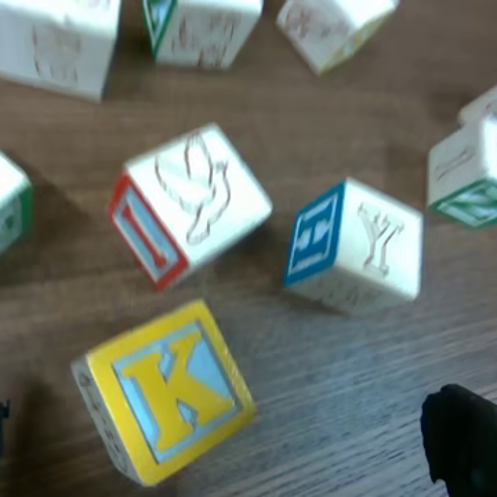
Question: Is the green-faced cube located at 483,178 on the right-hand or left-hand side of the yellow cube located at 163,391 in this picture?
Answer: right

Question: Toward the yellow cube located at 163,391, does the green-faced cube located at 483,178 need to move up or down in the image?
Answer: down

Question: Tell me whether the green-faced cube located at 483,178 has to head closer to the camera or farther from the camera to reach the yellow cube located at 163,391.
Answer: closer

